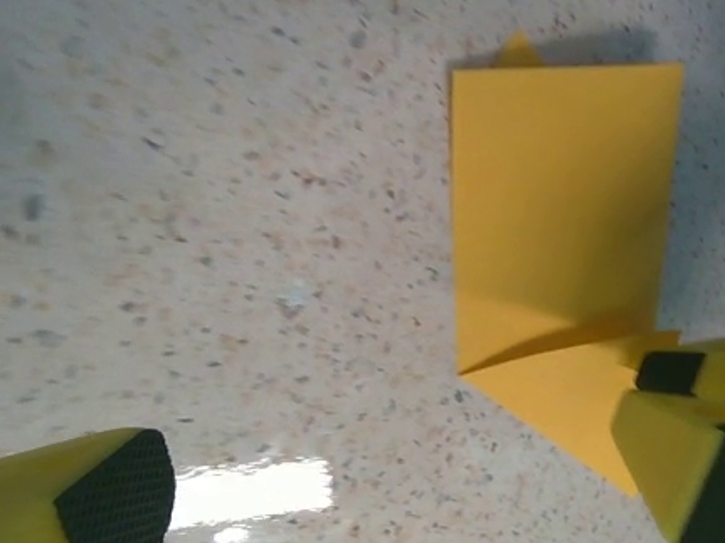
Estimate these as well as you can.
Q1. How far do I need to slide sideways to line up with the paper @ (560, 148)?
A1. right by 1.3 inches

Q2. Would a 3 inches advance of the TCP along its approach vector fall short of the paper?
A2. yep

